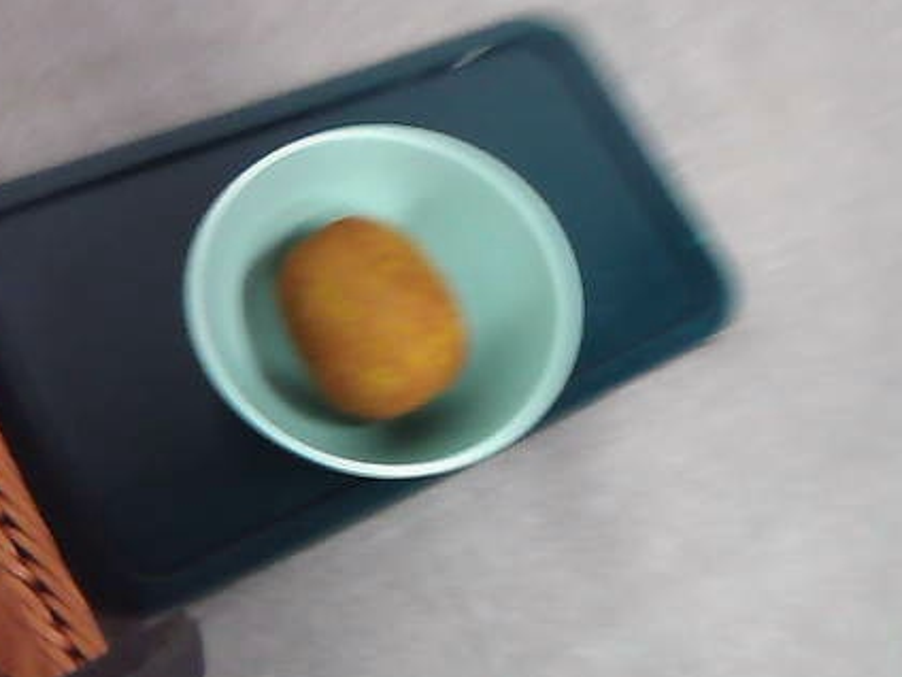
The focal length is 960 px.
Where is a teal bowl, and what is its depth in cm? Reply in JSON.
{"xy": [464, 205], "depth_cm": 35.2}
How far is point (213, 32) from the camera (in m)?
0.395
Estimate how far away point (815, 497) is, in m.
0.388
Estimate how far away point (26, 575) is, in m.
0.254
